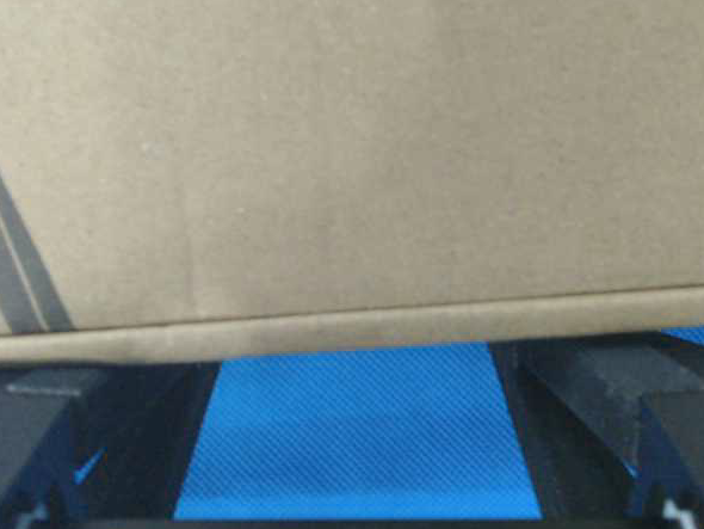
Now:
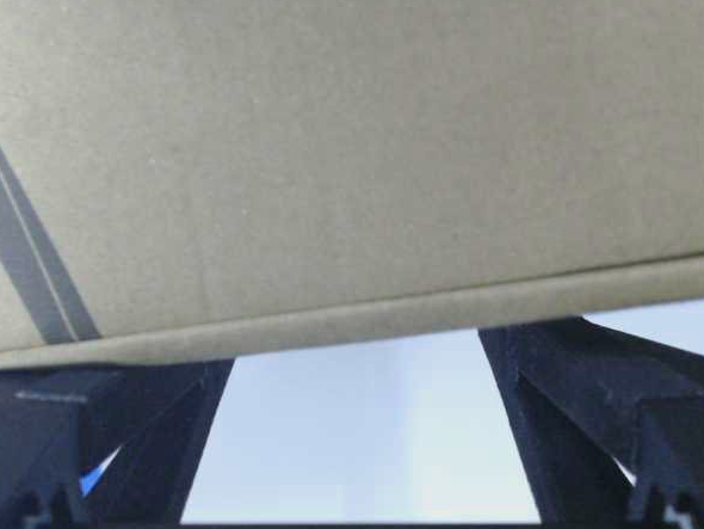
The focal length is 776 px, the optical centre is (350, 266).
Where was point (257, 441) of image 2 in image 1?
out of view
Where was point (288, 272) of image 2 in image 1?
moved
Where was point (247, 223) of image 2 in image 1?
moved
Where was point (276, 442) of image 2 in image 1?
out of view
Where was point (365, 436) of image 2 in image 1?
out of view
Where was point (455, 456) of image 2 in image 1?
out of view
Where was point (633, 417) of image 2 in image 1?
on the gripper
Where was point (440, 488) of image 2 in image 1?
out of view
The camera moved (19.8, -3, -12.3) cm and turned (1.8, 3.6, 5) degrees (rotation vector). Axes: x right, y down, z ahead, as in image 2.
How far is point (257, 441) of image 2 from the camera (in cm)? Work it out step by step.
Same point in image 1: out of view, so can't triangulate
Depth ≈ 33.2 cm
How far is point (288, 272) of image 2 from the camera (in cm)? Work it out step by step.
Same point in image 1: it moved, so can't triangulate
Depth ≈ 9.9 cm
